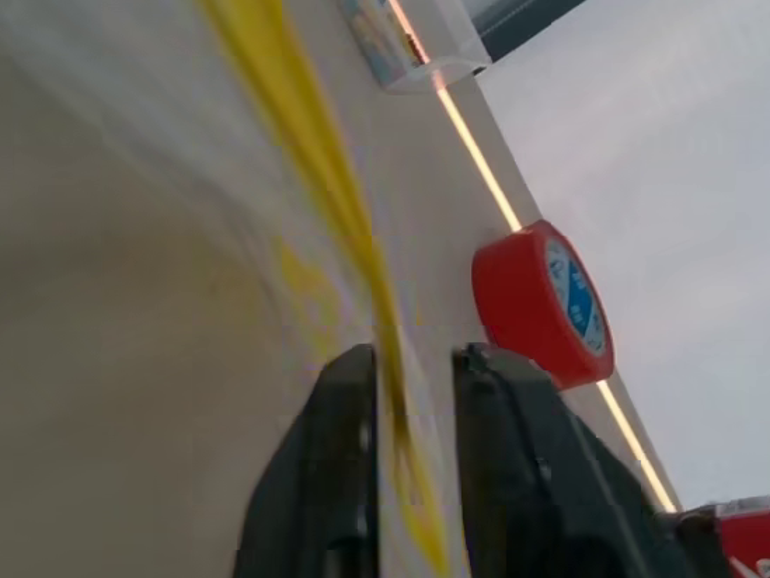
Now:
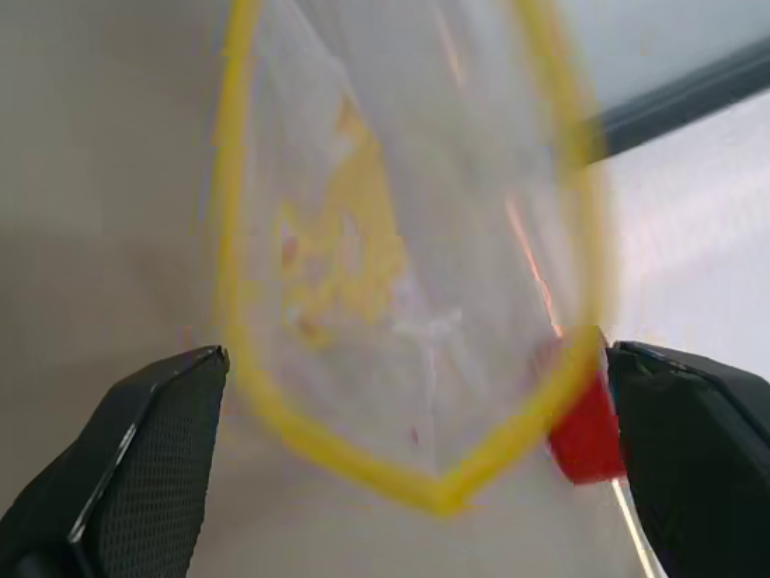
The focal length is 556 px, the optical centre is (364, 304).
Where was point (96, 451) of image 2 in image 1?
on the gripper
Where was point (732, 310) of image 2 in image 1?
[724, 147]
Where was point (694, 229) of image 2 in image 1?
[673, 61]
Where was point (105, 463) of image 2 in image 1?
on the gripper
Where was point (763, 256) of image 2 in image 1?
[754, 77]
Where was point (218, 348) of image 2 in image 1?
on the gripper
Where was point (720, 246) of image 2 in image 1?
[704, 75]
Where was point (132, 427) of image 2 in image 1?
on the gripper
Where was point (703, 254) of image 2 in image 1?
[686, 89]
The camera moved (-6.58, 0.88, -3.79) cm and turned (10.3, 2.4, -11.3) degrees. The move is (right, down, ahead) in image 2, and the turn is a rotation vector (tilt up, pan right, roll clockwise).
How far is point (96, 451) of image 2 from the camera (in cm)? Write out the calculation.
In image 1: it moves with the camera, so can't triangulate
Estimated depth ~ 6.3 cm
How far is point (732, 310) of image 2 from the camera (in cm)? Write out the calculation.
In image 1: (724, 147)
Lens distortion: small
Corrected for the turn = (724, 147) rotated by (-10.3, -2.4, 11.3) degrees = (697, 320)
Parallax in x = 697 - 732 = -35 px
Pixels from centre = 697 - 364 = 333 px
Depth = (focal length * move right - pixels from centre * move ahead) / parallax = (556 * (-6.58) - 333 * (-3.79)) / (-35) = (-3658.48 - (-1262.07)) / (-35) = -2396.41 / (-35) = 68.5 cm
